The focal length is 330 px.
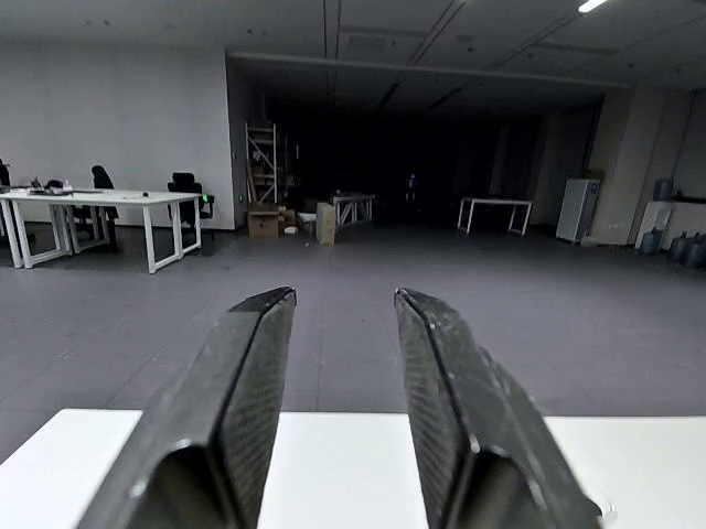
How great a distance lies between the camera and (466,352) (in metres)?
0.065

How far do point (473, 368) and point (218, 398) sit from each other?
4.6 centimetres

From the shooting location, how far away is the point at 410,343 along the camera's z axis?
81 mm

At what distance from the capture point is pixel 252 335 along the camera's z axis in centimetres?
7.0

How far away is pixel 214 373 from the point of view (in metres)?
0.061

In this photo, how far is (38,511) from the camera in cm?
32.7

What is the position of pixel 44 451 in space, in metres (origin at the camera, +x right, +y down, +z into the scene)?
(-0.371, 0.204, 0.396)

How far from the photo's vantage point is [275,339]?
0.079 m

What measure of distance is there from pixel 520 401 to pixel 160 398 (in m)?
0.062

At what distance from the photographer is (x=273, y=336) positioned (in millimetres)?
78

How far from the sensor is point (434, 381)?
0.063m

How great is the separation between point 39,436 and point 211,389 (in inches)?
21.44

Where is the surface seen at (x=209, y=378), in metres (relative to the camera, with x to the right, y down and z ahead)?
(-0.026, 0.017, 0.061)

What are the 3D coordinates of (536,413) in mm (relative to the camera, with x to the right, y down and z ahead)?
(31, 22, 56)

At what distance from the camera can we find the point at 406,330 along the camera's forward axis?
84 mm
